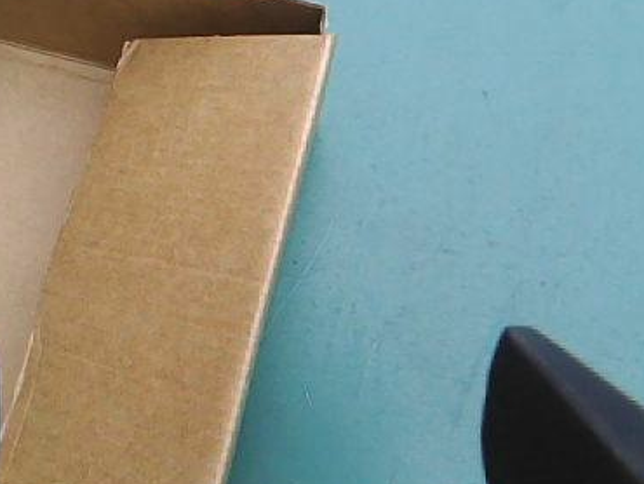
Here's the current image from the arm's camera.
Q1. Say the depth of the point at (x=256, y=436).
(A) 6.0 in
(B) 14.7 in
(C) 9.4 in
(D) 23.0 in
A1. B

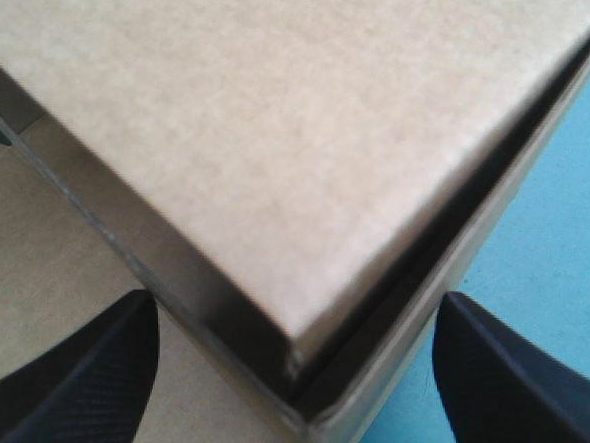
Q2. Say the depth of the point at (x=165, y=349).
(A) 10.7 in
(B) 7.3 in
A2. A

